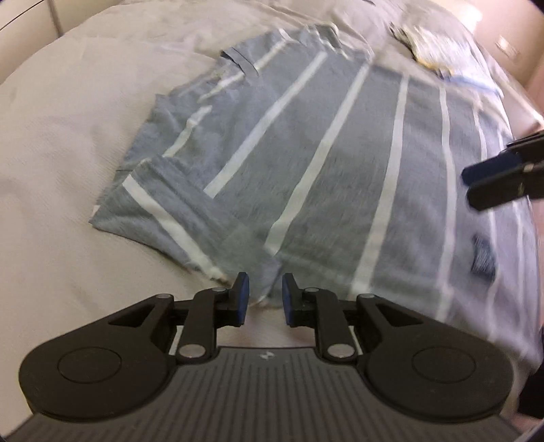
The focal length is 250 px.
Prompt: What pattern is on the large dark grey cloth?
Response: White stripes

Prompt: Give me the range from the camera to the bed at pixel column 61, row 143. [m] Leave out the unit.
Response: 0.232

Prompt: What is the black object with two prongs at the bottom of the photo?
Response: A robot gripper

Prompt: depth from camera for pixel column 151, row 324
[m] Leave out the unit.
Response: 0.069

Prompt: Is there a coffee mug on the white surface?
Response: No, there is no coffee mug on the white surface.

